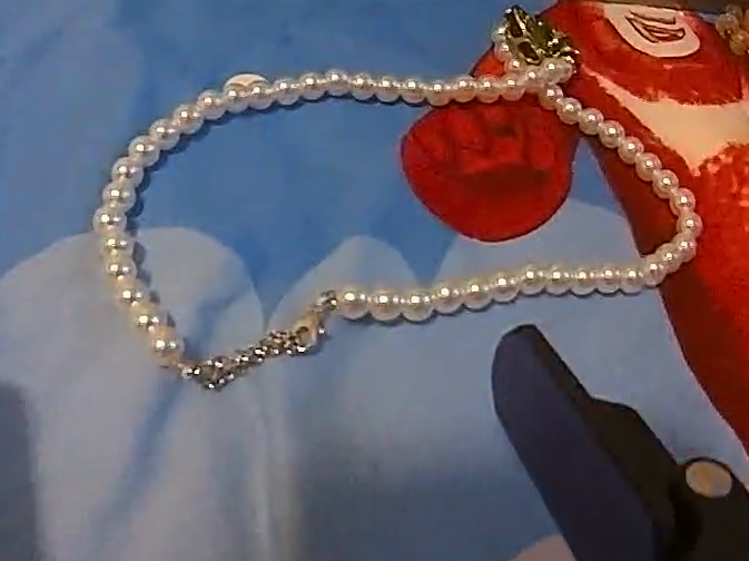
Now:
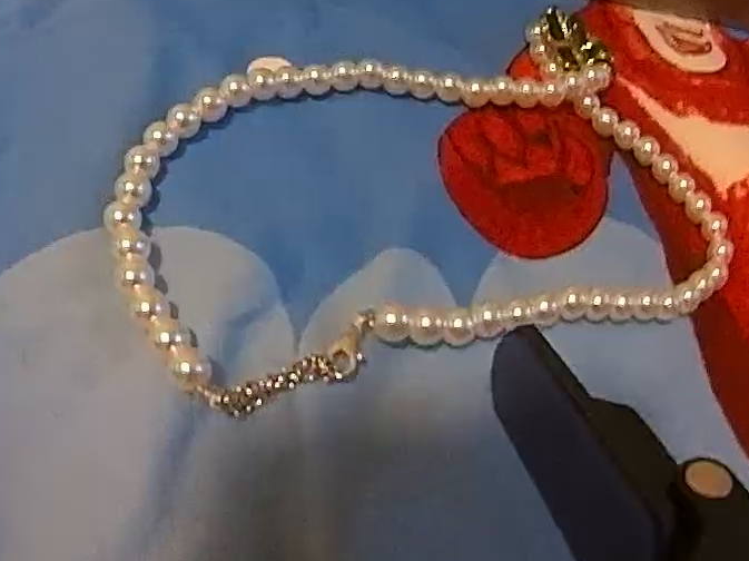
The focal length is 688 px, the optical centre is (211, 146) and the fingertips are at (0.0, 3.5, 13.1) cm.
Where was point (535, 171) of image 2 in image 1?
[498, 160]
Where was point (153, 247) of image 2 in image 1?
[136, 245]
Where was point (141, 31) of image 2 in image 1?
[129, 58]
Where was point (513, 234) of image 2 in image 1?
[473, 218]
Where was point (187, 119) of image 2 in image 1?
[167, 132]
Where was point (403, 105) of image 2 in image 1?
[369, 108]
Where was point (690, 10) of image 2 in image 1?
out of view
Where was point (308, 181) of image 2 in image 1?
[278, 182]
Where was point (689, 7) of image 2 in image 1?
out of view
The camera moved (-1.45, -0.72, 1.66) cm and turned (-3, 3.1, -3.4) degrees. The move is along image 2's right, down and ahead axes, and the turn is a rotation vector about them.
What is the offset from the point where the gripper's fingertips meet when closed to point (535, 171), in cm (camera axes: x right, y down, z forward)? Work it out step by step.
Match in image 1: (498, 160)
Lens distortion: too large to triangulate
Estimated depth ≈ 15.8 cm
Right of the camera ≈ 8.1 cm
Down from the camera ≈ 0.6 cm
From the fingertips = (right, down, depth) − fingertips = (8.1, 0.6, 15.8) − (0.0, 3.5, 13.1) = (8.1, -2.9, 2.7) cm
Between the fingers? no
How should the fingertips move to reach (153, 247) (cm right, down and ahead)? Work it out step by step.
Match in image 1: (136, 245)
Lens distortion: small
Corrected for the turn = (136, 245) rotated by (3, -3.1, 3.4) degrees = (94, 203)
Disparity in x = 94 − 153 = -59 px
Pixels from centre = 94 − 211 = -117 px
Depth = (focal length × move right − pixels from centre × move ahead) / disparity = (688 × (-1.45) − (-117) × 1.66) / (-59) = (-997.6 − (-194.22)) / (-59) = -803.38 / (-59) = 13.6 cm
Right of the camera = (x − centre x) × depth / focal length = (153 − 211) × 13.6 / 688 = -1.1 cm
Down from the camera = (y − centre y) × depth / focal length = (247 − 146) × 13.6 / 688 = 2.0 cm
From the fingertips = (right, down, depth) − fingertips = (-1.1, 2.0, 13.6) − (0.0, 3.5, 13.1) = (-1.1, -1.5, 0.5) cm
Between the fingers? maybe
